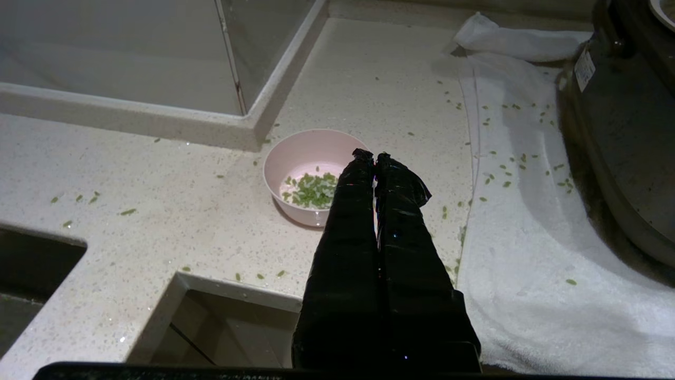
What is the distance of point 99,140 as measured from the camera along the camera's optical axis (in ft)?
1.466

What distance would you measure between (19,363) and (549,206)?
0.519m

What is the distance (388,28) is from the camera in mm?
660

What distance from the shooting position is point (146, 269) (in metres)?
0.334

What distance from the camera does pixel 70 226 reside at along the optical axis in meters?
0.362

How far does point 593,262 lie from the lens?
341 mm

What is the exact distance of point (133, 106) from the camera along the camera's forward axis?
429 millimetres

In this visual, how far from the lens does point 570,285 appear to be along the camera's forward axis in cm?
32.5

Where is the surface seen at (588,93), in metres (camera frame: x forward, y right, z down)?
(0.386, 0.280, -0.114)

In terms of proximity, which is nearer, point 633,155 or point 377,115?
point 633,155

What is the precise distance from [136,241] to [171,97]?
0.576 ft

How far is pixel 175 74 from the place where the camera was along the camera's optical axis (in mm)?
388

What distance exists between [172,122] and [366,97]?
26.8cm

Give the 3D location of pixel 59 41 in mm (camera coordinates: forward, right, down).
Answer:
(386, -312, -172)

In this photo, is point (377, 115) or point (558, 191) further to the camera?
point (377, 115)

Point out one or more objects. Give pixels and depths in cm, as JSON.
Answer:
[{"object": "desk", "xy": [158, 205], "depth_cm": 38.2}, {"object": "pink bowl", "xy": [311, 177], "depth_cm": 40.6}]

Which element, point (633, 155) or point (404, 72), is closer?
point (633, 155)

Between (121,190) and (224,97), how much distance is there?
159 millimetres
